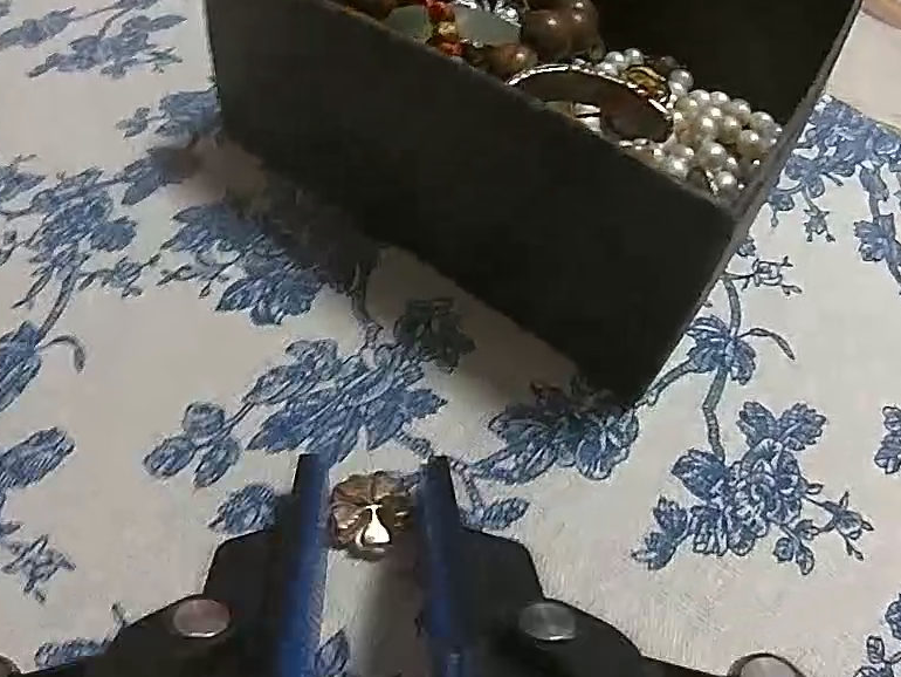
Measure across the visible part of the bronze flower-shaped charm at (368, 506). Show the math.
Physical size: about 1.5 cm
Endpoints: (368, 474), (368, 558)
Size in pixels = 558 - 474 = 84 px
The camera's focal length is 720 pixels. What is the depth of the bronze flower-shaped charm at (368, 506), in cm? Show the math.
Depth = focal length * physical size / size in pixels = 720 * 1.5 / 84 = 12.9 cm
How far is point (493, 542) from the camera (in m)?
0.098
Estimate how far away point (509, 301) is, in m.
0.150
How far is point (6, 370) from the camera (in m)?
0.146
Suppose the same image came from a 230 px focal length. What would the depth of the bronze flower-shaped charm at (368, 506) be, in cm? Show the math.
Depth = focal length * physical size / size in pixels = 230 * 1.5 / 84 = 4.1 cm
